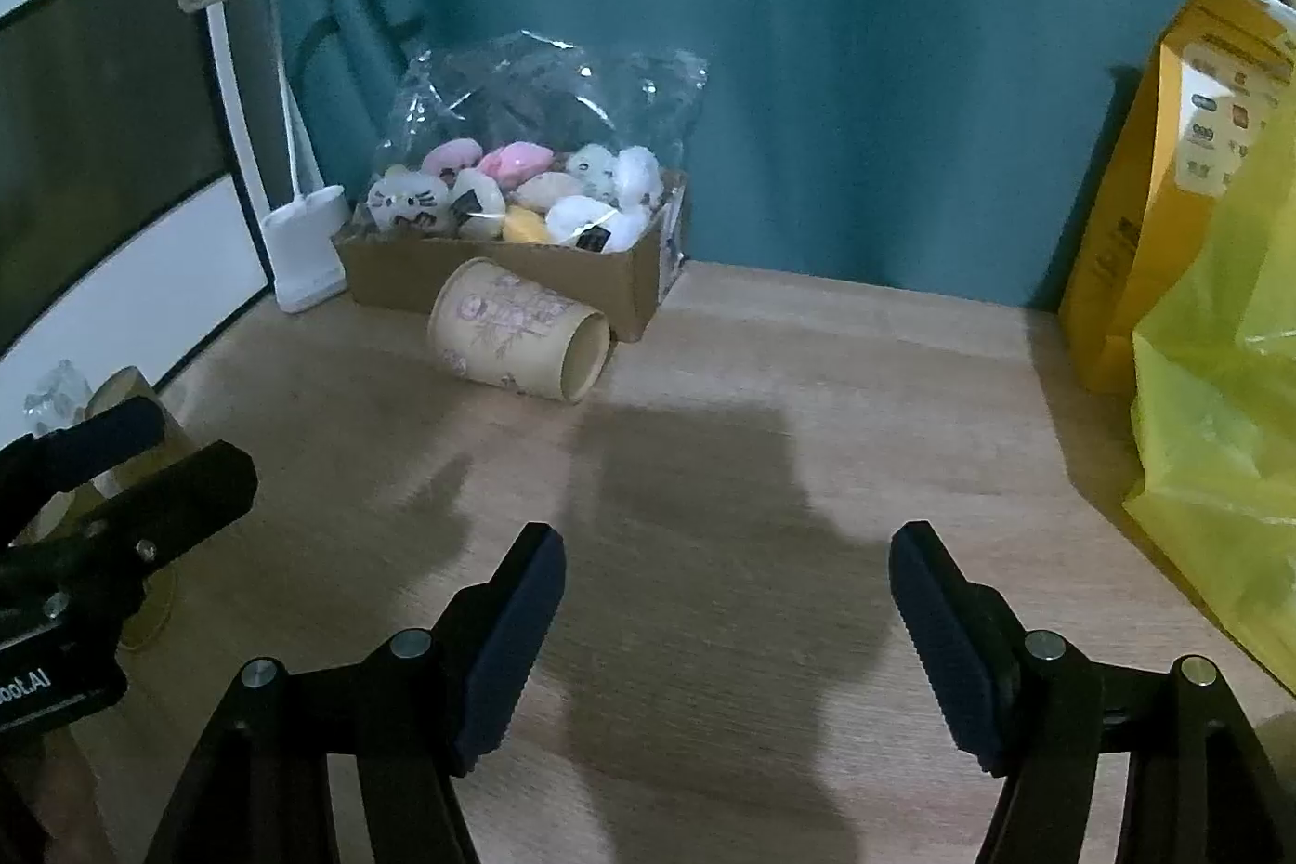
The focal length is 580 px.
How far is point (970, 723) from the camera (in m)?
0.07
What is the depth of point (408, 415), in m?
0.30
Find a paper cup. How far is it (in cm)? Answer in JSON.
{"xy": [500, 329], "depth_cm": 27.6}
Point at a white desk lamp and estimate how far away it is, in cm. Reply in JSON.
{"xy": [298, 232], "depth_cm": 39.4}
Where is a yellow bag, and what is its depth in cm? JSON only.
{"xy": [1145, 254], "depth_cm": 24.1}
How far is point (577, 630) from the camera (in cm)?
20.5
